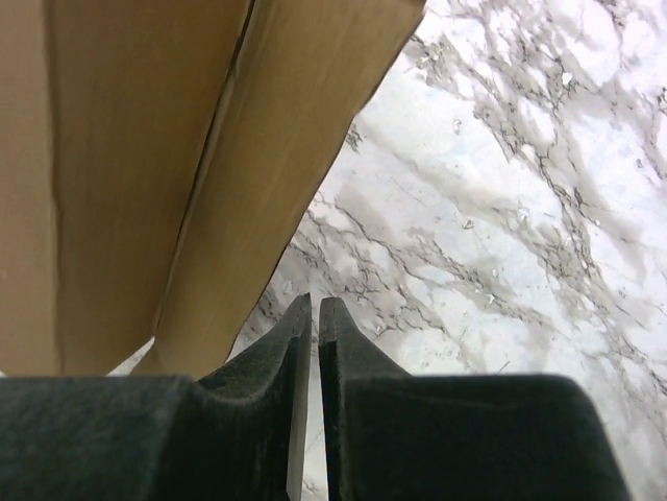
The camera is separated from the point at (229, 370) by 3.2 inches.
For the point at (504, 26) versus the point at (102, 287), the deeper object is the point at (504, 26).
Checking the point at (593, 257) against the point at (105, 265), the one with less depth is the point at (105, 265).
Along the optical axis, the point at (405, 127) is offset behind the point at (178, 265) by 6.8 inches.
